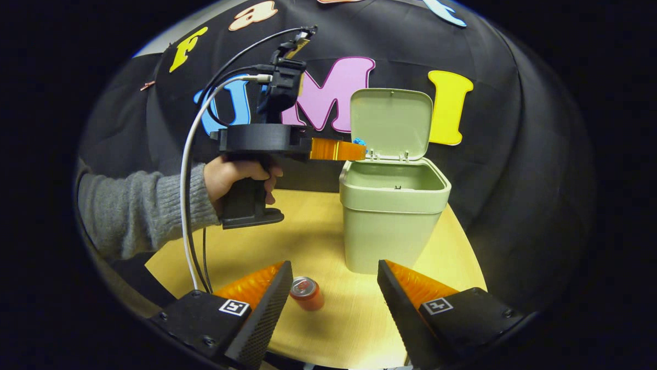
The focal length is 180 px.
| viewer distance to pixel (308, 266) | 41.9 cm |
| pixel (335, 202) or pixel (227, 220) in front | pixel (227, 220) |
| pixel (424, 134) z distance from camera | 35.5 cm |
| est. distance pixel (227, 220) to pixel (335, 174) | 56.4 cm |
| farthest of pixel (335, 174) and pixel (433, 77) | pixel (335, 174) |
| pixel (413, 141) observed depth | 37.5 cm |
